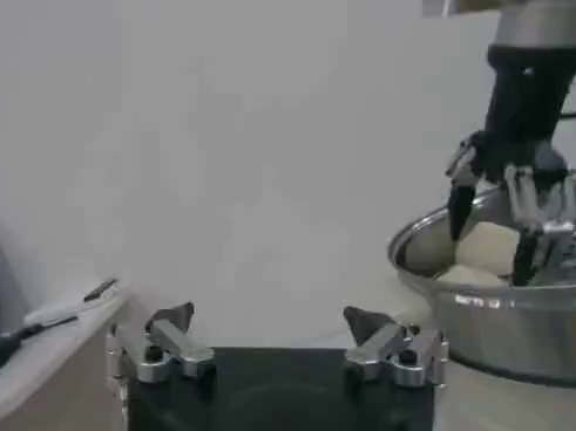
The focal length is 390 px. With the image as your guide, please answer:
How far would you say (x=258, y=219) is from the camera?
2.340 ft

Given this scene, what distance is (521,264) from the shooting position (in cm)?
34.2

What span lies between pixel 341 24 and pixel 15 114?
61.7 cm

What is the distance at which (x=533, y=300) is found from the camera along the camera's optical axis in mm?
261

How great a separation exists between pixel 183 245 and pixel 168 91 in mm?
284

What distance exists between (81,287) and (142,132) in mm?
341

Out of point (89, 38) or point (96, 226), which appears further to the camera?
point (96, 226)

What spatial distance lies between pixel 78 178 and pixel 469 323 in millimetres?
692

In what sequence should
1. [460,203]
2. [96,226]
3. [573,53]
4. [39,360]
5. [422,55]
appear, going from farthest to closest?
[96,226], [422,55], [39,360], [460,203], [573,53]

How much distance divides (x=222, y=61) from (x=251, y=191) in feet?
0.758

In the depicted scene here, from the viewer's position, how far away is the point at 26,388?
429mm

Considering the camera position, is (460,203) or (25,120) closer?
(460,203)

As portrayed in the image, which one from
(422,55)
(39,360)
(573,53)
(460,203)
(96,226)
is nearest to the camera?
(573,53)

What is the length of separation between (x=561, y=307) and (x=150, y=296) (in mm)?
675

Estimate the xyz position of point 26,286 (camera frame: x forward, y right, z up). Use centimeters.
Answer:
(75.3, -54.4, -14.8)

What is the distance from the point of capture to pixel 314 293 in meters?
0.738

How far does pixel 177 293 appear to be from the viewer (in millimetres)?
750

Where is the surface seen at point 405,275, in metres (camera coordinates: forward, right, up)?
(0.356, 0.104, -0.054)

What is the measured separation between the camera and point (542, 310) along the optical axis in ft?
0.854

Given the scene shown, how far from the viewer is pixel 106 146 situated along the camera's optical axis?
0.694 m

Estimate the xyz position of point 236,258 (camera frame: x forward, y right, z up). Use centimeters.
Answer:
(73.1, -9.9, -8.1)

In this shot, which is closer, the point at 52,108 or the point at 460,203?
the point at 460,203

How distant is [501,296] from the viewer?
0.275 metres
